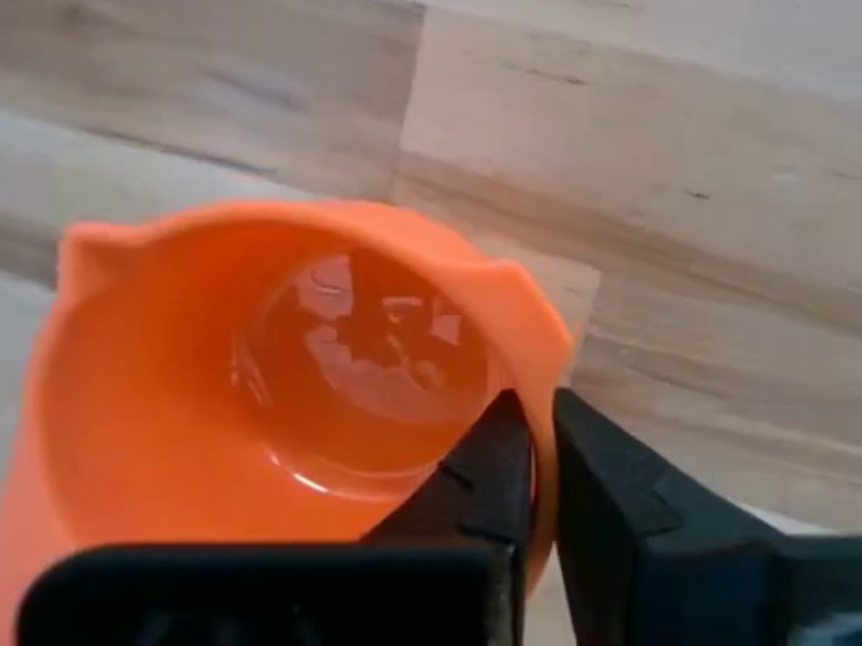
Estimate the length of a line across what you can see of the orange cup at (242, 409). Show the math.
Real size ≈ 8.9 cm
Edge pixels: (19, 434), (558, 375)
Size in the image = √((558 − 19)² + (434 − 375)²) = 542 px
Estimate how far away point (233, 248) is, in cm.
11.5
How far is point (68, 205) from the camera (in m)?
0.156
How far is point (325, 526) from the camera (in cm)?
12.6
